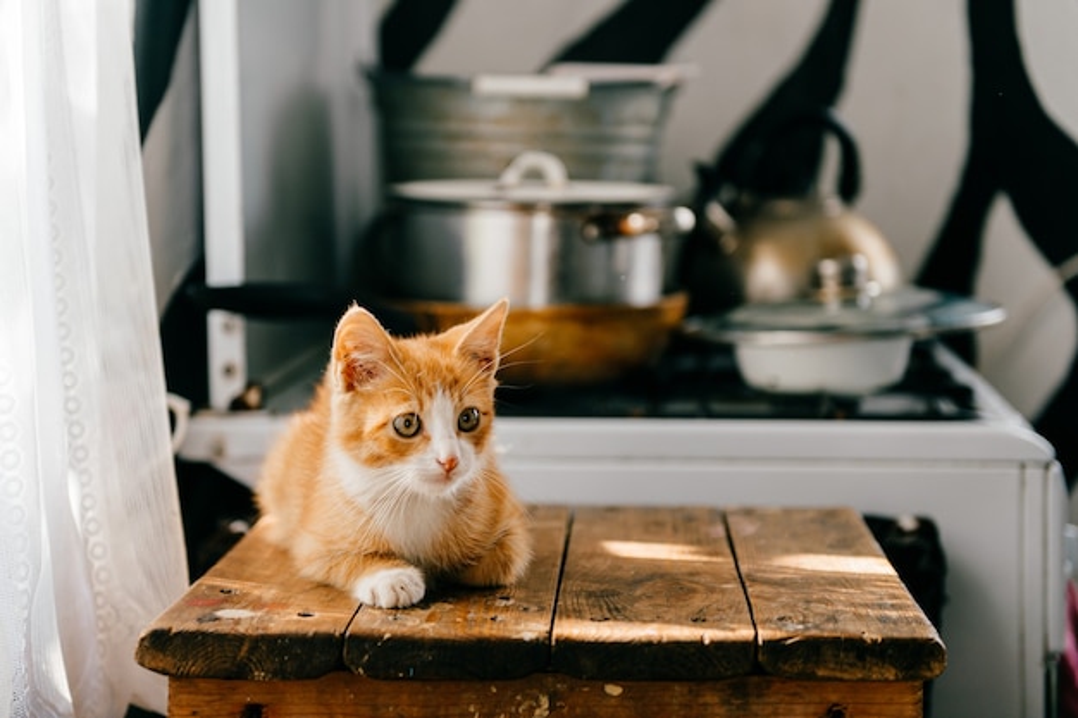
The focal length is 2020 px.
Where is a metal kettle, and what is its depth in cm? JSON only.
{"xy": [787, 238], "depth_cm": 187.1}
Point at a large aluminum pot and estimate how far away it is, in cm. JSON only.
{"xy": [531, 238], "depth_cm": 173.4}
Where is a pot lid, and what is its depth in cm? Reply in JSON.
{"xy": [848, 319], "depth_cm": 170.7}
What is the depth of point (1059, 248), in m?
2.06
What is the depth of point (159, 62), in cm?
164.5
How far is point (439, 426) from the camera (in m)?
1.34
